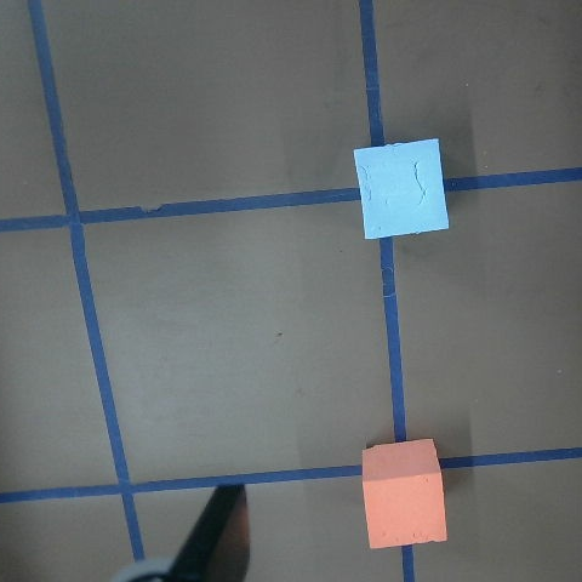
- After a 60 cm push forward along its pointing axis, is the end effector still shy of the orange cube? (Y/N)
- N
